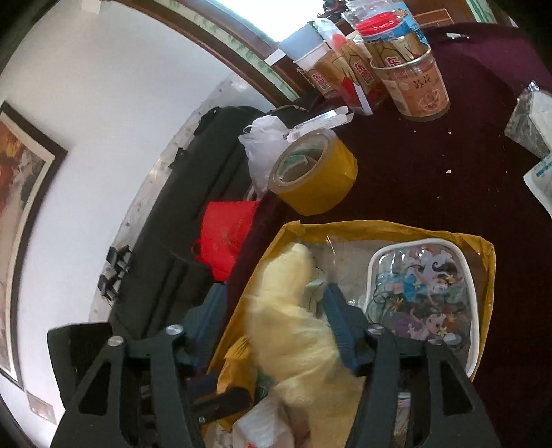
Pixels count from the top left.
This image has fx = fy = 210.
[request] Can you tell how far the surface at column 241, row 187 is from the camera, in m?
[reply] Somewhere near 1.092 m.
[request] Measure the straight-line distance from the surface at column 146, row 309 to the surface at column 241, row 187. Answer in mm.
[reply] Straight line: 814 mm.
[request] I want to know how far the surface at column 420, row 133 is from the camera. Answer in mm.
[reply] I'd estimate 182 mm.
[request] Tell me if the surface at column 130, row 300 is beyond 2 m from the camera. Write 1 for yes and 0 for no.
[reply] 0
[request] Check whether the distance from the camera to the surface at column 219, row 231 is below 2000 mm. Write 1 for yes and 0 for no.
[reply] 1
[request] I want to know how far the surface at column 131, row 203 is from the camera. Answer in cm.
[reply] 101.6 cm from the camera.
